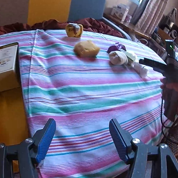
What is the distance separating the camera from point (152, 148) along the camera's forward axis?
6.6 centimetres

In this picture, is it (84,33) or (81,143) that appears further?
(84,33)

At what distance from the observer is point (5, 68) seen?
0.142 m

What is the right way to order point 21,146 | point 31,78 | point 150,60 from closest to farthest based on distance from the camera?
1. point 21,146
2. point 31,78
3. point 150,60

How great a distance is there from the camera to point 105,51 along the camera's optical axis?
39.6 cm

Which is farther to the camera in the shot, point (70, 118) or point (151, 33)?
point (151, 33)

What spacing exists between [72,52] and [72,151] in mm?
273

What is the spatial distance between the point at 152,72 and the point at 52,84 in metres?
0.459

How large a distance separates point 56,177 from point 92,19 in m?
0.800

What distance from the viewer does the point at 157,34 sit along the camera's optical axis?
153.3 cm

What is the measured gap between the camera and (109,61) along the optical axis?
0.349 metres

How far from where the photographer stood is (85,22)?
0.581 meters

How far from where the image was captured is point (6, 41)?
0.893ft

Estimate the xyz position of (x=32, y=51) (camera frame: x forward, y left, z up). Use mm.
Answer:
(257, 163, 111)

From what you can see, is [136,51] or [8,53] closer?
[8,53]

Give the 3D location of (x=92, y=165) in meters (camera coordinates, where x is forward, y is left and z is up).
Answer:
(0.137, -0.008, -0.126)

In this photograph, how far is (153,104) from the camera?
11.15 inches

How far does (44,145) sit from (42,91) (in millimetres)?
140

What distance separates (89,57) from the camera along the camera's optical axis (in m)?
0.321

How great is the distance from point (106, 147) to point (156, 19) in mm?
2009

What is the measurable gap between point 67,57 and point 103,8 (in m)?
0.968

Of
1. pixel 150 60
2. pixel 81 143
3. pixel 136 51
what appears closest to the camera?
pixel 81 143

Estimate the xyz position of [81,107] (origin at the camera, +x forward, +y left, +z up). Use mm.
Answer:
(198, 14, -37)
